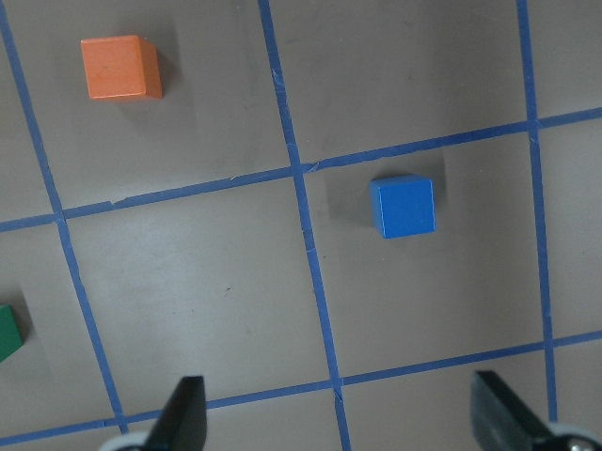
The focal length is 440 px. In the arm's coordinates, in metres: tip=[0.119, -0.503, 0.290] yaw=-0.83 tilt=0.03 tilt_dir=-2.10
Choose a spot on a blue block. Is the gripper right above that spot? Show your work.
Blue block: pixel (404, 206)
Going straight down, the gripper lands at: (312, 243)
Error right in the image ≈ 0.081 m
Error up in the image ≈ 0.041 m
Image right, in the arm's axes = (cos(yaw), sin(yaw)) = (cos(-0.83), sin(-0.83)) = (0.675, -0.738)
Image up, in the arm's axes = (-sin(yaw), cos(yaw)) = (0.738, 0.675)
Move = error right * image right + error up * image up = 0.081 * (0.675, -0.738) + 0.041 * (0.738, 0.675) = (0.085, -0.032) m
Goal = tip + move = (0.119, -0.503) + (0.085, -0.032) = (0.204, -0.535) m
Length of the move = sqrt(0.085^2 + (-0.032)^2) = 0.091 m
Lined up (within 0.02 m)? 0.091 >= 0.02, so no
